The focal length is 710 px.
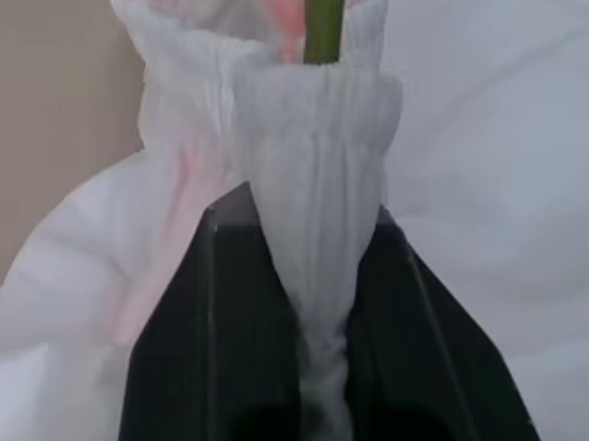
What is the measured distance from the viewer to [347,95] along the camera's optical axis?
0.065m

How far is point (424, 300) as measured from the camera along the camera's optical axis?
67 millimetres

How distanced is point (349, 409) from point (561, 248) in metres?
0.182

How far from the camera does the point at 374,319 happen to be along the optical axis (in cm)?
6.4

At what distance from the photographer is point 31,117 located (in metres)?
0.260

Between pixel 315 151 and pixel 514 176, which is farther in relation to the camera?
pixel 514 176

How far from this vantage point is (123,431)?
0.195ft

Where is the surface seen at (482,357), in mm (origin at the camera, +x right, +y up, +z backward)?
(16, -12, -66)

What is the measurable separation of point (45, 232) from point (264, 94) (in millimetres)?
193

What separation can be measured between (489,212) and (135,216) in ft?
0.371

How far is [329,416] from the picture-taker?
6.7cm

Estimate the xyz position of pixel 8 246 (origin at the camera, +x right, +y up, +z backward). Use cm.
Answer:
(-10.2, -0.9, -24.4)

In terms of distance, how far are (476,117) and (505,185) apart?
0.085 feet

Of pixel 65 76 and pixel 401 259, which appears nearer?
pixel 401 259

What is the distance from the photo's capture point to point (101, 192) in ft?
0.767

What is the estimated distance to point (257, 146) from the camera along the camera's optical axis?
0.068 m

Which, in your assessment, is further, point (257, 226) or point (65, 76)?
point (65, 76)

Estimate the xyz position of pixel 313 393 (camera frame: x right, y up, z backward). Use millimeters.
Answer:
(2, -16, -67)

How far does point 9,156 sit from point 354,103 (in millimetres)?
221

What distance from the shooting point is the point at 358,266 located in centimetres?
6.8
